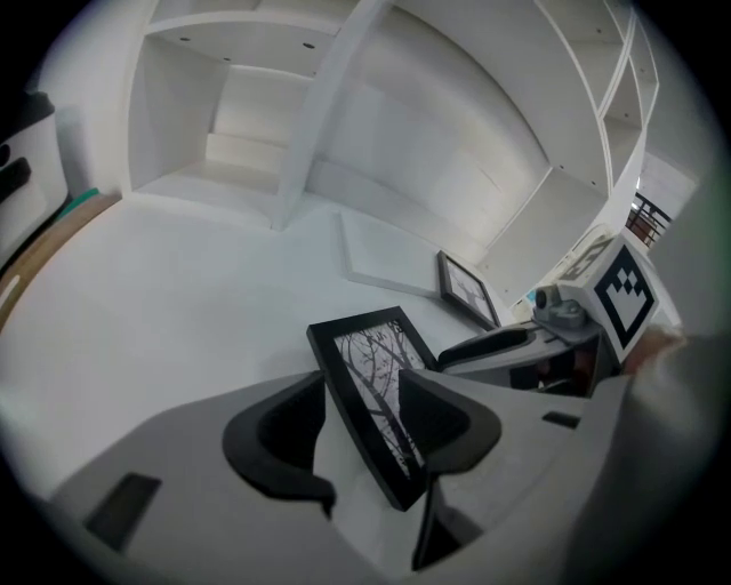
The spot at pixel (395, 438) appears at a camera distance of 101mm.
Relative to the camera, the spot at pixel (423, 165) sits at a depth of 381mm.
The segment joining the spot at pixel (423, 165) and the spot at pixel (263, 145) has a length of 396mm.
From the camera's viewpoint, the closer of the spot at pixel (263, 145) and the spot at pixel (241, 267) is the spot at pixel (241, 267).
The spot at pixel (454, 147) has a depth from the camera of 348mm.
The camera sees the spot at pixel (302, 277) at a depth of 187mm.
